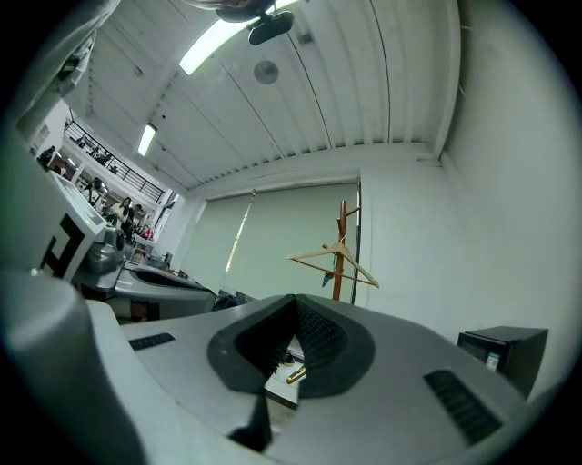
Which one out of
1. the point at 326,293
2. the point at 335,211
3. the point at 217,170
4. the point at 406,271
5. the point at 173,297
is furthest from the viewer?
the point at 217,170

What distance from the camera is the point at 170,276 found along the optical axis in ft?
0.412

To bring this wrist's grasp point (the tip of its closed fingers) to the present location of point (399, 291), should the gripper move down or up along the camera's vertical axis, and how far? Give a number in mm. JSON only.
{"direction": "down", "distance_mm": 431}

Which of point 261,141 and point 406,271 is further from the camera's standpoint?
point 261,141

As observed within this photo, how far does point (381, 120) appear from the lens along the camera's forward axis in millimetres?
1122

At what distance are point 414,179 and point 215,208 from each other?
3.530 meters

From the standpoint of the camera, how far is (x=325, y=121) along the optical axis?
1.338 m

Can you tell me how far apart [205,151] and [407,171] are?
123.19 inches

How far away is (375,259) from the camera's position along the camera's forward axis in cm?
104.2

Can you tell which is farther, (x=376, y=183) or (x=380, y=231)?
(x=376, y=183)

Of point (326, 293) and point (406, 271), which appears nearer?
point (406, 271)

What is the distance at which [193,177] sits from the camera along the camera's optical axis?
2941 millimetres

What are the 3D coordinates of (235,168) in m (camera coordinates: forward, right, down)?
(2.447, -1.161, -1.184)

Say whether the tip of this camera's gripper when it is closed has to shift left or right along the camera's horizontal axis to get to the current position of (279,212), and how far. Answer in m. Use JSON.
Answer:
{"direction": "left", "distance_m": 0.207}

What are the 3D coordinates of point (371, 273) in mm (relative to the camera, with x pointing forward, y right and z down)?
(1006, 626, 367)

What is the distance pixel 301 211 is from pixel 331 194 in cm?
44.9

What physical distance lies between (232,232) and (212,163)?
59.99 inches

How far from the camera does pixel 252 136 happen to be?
1.722 metres

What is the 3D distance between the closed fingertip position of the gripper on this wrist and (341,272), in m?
0.579

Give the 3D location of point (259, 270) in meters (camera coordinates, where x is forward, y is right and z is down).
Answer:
(1.689, -0.444, 0.529)

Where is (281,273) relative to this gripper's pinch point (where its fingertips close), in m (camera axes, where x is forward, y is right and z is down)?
(1.442, -0.143, 0.470)

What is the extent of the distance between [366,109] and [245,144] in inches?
67.02

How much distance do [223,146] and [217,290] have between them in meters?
2.335

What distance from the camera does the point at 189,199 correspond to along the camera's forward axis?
11.293 ft

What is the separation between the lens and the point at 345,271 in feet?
4.225

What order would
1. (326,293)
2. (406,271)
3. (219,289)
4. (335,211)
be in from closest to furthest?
(406,271), (326,293), (335,211), (219,289)

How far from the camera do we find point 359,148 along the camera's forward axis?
1486mm
